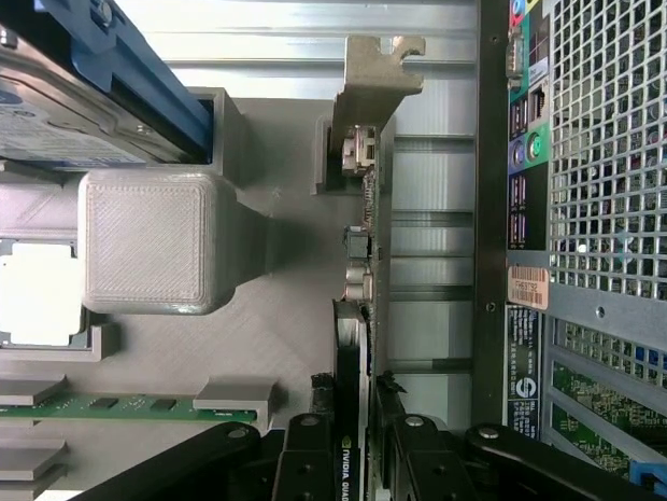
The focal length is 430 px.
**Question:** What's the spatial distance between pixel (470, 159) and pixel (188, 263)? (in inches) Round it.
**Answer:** Close to 7 inches.

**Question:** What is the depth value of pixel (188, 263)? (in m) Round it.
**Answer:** I'd say 0.08 metres.

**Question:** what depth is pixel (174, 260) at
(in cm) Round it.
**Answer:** It's roughly 8 centimetres from the lens.

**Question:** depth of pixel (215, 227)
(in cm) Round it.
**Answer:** About 8 centimetres.

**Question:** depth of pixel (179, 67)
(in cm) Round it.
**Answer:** It's roughly 23 centimetres from the lens.

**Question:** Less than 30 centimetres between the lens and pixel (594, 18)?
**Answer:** yes

